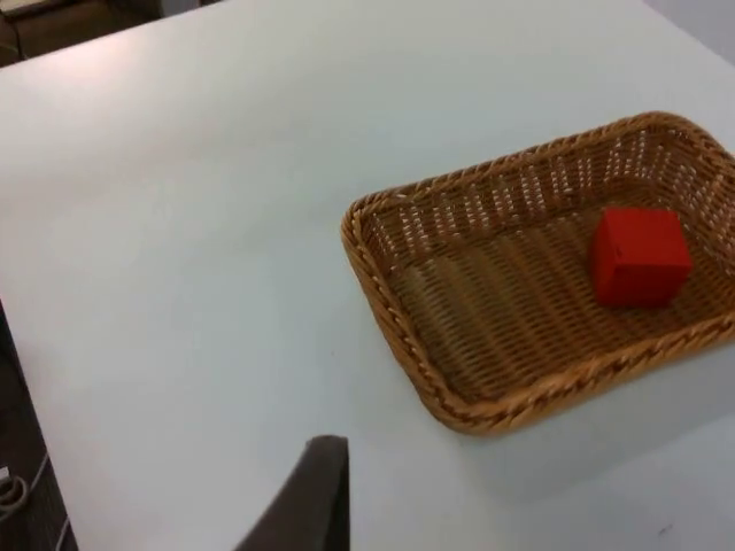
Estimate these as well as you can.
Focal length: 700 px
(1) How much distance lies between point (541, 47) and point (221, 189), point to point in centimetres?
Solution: 35.8 cm
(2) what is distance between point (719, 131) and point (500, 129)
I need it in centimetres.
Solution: 19.5 cm
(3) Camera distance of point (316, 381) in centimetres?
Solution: 48.2 cm
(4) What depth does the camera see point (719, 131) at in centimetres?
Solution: 63.3 cm
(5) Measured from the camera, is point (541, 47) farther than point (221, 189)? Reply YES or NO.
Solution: YES
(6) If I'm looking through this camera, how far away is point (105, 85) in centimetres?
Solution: 67.0 cm
